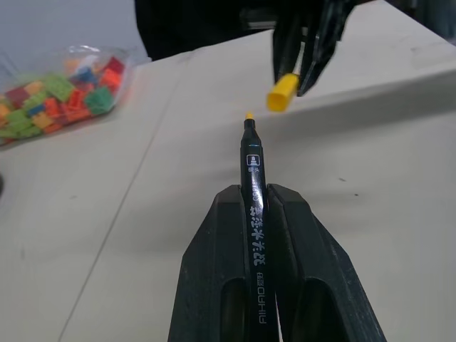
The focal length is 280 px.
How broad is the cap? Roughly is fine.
It measures about 1 centimeter.
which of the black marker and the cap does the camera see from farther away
The cap, by depth.
